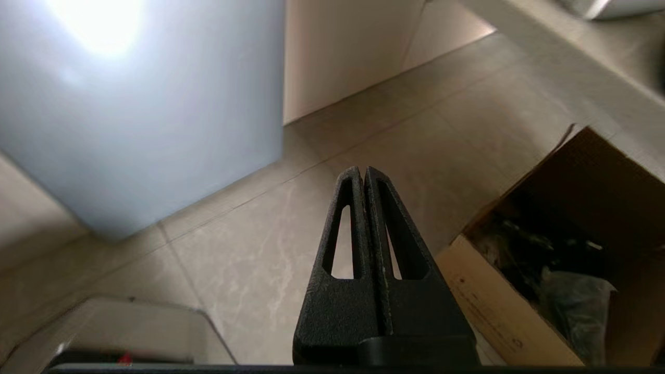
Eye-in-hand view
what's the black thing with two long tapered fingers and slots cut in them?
it's the gripper, with its fingers close together.

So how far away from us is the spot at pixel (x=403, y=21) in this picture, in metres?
1.12 m

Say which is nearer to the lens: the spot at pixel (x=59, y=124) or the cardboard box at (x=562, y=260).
The spot at pixel (x=59, y=124)

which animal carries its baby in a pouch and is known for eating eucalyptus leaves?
that's the koala.

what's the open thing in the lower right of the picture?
it's an open cardboard box with some stuff inside.

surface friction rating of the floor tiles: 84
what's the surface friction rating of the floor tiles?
it's 84

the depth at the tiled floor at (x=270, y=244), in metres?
1.04 m

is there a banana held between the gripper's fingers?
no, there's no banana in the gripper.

